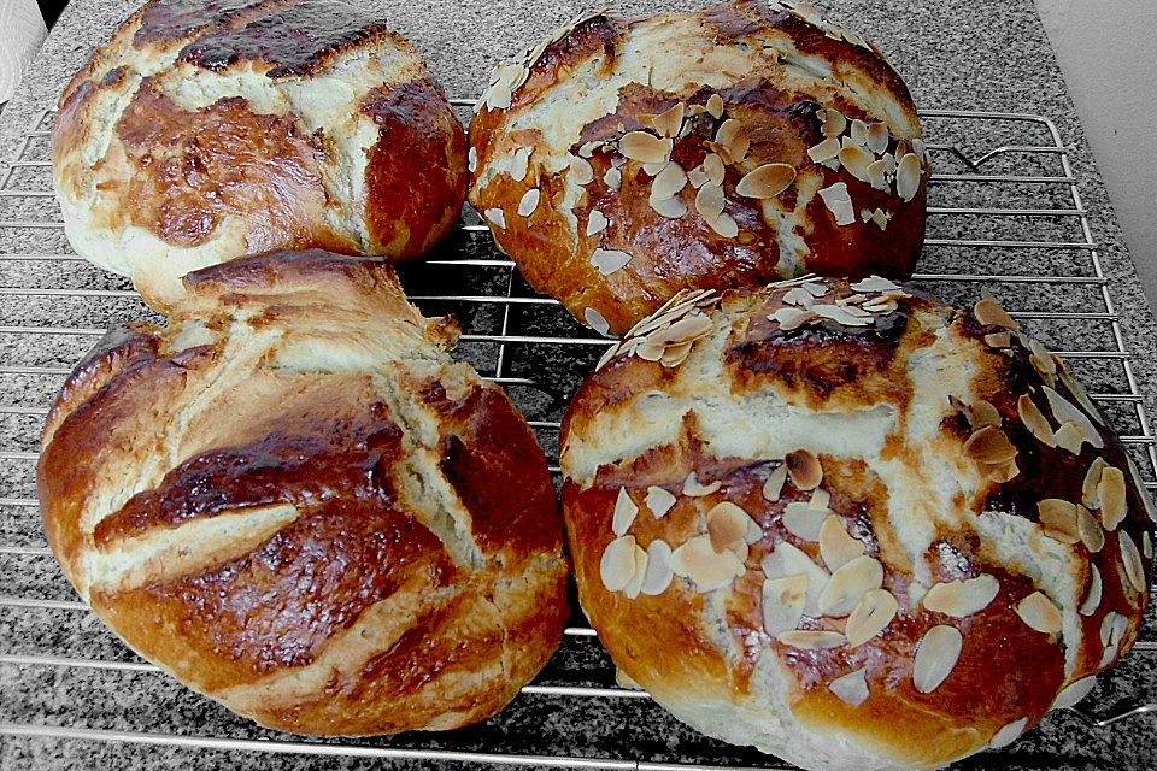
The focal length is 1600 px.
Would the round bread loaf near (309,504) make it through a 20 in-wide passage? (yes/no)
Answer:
Yes.
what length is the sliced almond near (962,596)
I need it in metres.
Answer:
Roughly 0.024 m.
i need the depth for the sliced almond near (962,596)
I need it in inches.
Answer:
Roughly 19.6 in.
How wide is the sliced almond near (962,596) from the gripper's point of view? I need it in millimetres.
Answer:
Roughly 12 mm.
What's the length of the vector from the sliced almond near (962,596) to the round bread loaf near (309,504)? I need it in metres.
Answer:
Roughly 0.212 m.
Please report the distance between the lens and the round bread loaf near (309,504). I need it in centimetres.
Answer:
Roughly 52.5 cm.
